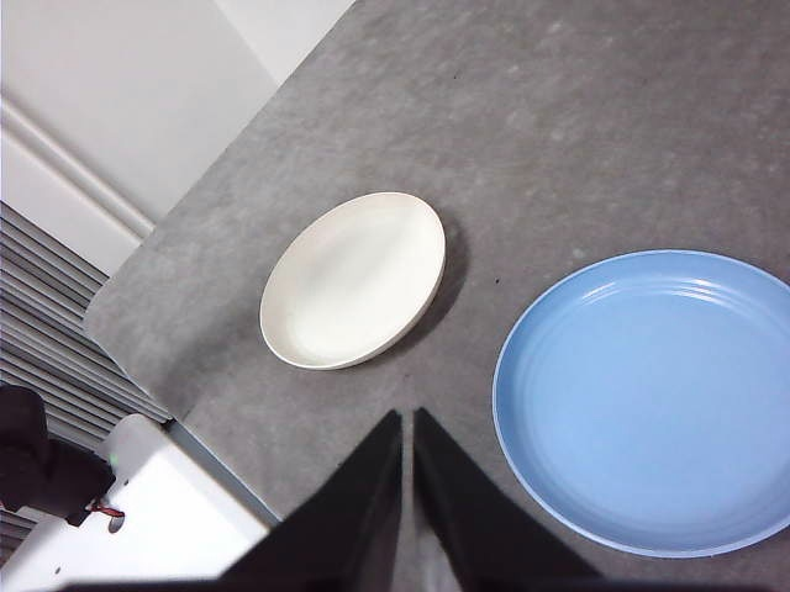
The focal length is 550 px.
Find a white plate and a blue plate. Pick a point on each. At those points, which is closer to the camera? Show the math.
White plate: at (352, 284), depth ≈ 54.2 cm
Blue plate: at (643, 375), depth ≈ 36.2 cm
Compare the depths: 36.2 < 54.2
Closer: blue plate
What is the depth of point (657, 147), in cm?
46.6
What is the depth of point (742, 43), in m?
0.486
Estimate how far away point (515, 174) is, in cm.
52.6
